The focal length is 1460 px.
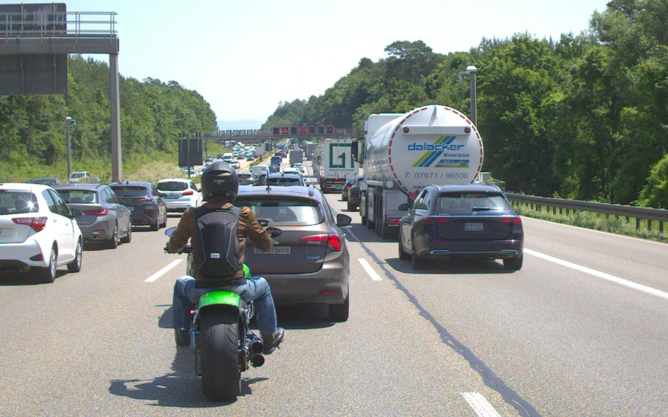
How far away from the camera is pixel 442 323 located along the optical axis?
51.9ft

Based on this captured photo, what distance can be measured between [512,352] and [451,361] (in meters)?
0.93

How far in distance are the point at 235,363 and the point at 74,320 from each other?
22.1ft

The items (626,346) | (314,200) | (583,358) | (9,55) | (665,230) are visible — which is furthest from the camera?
(9,55)

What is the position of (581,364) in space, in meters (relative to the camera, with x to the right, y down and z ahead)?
(2.09, 1.31, 12.26)

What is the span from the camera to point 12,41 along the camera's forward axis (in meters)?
63.2

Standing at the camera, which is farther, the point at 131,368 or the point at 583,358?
the point at 583,358

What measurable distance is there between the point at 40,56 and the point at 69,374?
54.8 m

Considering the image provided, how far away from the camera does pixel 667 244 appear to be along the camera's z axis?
33672 mm

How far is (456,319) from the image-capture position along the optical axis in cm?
1627

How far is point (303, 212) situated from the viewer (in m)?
15.0

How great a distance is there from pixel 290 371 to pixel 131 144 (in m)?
52.8

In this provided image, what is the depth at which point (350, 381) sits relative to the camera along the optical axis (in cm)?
1121

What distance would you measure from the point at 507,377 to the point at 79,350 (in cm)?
404

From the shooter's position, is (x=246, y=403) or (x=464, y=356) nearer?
(x=246, y=403)

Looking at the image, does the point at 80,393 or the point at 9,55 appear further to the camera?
the point at 9,55

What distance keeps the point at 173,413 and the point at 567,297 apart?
34.5 ft

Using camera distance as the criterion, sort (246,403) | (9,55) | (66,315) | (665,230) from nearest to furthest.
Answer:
(246,403)
(66,315)
(665,230)
(9,55)

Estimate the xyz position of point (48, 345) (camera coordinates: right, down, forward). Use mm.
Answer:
(-2640, 1262, 13466)

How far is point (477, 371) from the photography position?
11.8m

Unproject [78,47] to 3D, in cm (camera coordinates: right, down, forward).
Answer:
(-1111, -696, 6331)

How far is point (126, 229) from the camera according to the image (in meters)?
31.8

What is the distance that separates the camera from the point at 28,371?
1175 cm
